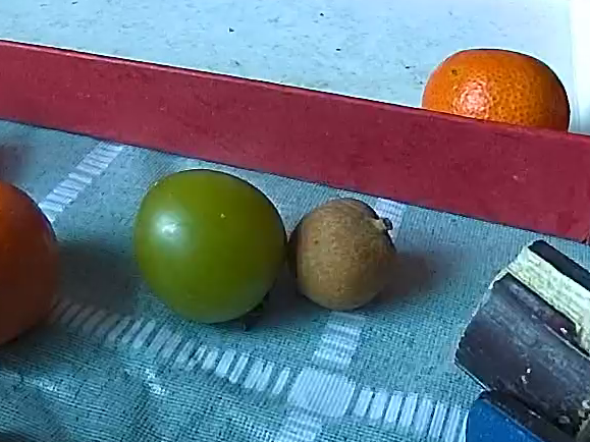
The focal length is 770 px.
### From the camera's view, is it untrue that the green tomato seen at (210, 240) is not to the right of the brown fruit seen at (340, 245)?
no

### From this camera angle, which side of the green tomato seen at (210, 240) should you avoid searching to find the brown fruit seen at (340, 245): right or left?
left

